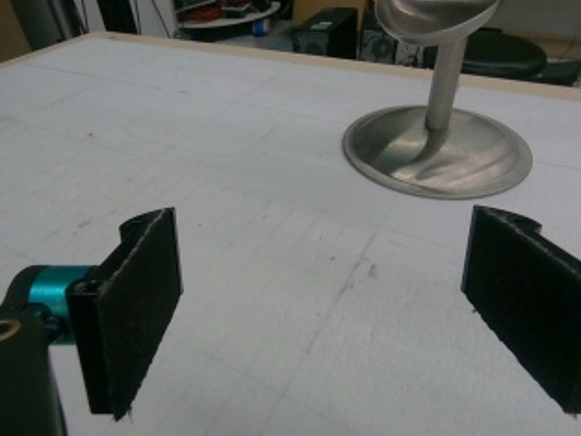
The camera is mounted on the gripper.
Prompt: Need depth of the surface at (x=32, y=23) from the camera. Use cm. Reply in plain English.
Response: The surface at (x=32, y=23) sits about 201.8 centimetres away.

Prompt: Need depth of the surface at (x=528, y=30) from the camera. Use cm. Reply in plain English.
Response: The surface at (x=528, y=30) sits about 173.6 centimetres away.

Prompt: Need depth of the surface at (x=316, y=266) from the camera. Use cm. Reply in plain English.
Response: The surface at (x=316, y=266) sits about 23.9 centimetres away.

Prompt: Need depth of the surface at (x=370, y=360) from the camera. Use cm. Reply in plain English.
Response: The surface at (x=370, y=360) sits about 19.1 centimetres away.

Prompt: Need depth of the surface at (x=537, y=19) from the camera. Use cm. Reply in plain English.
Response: The surface at (x=537, y=19) sits about 169.3 centimetres away.

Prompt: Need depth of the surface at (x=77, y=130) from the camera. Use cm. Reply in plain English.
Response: The surface at (x=77, y=130) sits about 39.4 centimetres away.

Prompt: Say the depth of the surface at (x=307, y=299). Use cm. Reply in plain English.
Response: Approximately 22.0 centimetres.

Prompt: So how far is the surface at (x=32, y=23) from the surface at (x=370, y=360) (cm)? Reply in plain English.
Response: That's roughly 251.9 centimetres.

